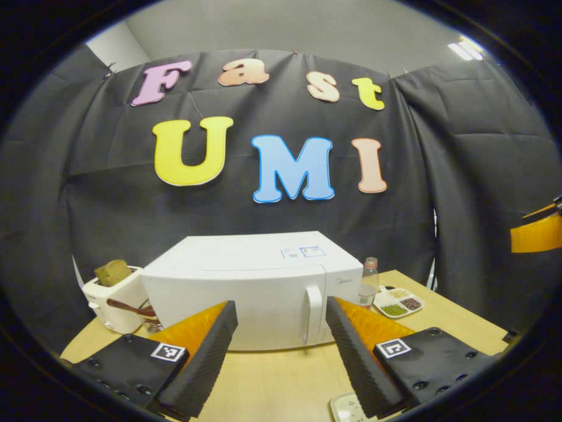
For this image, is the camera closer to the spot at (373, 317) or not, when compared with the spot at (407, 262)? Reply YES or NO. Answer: YES
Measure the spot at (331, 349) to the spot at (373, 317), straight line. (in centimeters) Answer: Roughly 43.5cm.
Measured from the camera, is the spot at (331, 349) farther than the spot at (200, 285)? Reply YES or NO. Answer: YES
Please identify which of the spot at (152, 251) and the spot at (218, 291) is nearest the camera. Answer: That would be the spot at (218, 291).
